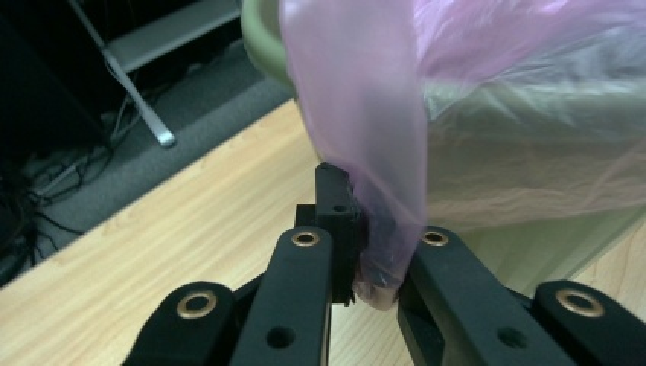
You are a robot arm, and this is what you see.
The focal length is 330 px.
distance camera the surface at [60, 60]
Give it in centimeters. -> 136.6 cm
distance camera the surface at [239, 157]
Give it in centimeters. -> 38.4 cm
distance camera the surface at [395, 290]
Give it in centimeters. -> 8.3 cm
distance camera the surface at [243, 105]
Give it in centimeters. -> 166.4 cm
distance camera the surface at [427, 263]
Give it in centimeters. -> 6.8 cm
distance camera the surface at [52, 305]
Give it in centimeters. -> 29.5 cm
